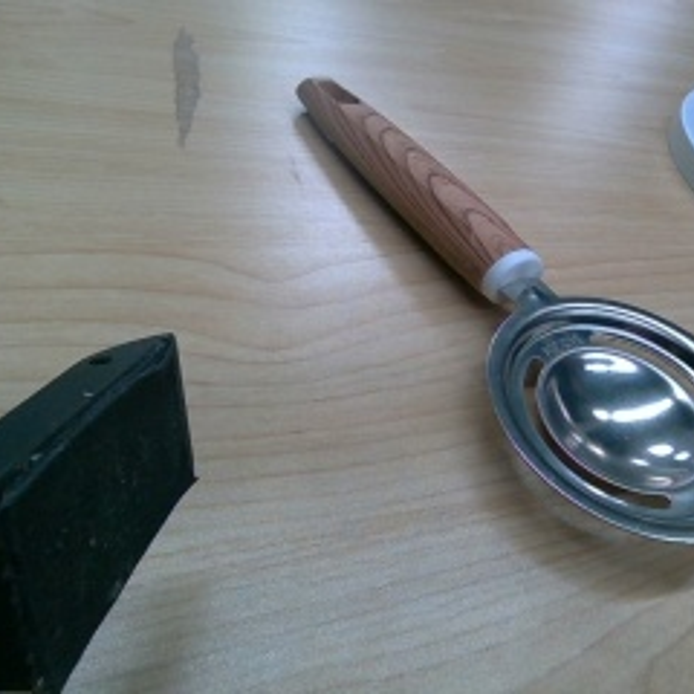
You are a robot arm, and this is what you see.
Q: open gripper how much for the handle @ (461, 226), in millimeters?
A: roughly 18 millimeters
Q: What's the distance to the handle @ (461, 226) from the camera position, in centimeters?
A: Maybe 17.7 centimeters.
